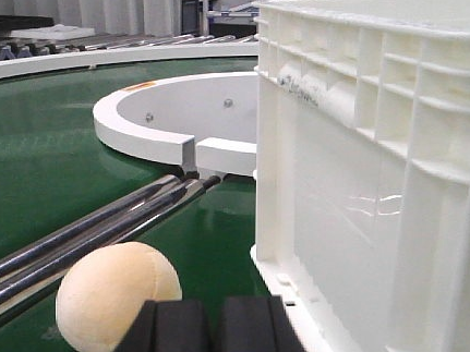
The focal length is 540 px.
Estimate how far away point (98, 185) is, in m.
0.677
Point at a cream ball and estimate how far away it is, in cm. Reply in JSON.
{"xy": [119, 298], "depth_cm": 33.2}
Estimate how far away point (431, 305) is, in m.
0.229
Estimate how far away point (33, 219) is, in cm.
59.0
